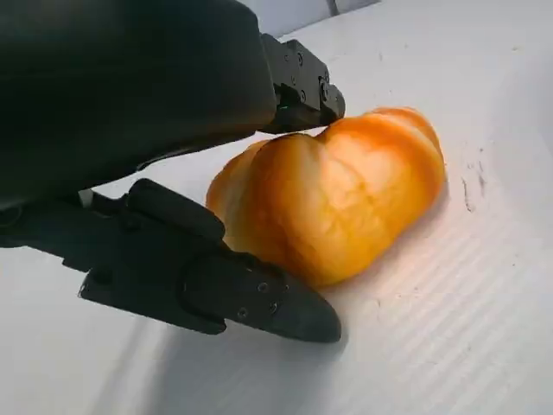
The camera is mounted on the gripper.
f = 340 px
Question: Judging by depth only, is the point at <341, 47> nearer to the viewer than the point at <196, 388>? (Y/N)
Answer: N.

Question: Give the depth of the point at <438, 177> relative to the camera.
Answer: 13.6 cm.

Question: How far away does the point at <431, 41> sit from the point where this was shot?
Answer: 28.8 cm.

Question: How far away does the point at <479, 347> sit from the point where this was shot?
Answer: 10.5 cm.

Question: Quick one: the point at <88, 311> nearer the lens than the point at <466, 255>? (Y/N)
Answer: N.

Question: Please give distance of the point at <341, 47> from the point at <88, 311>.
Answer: 33.8 cm.

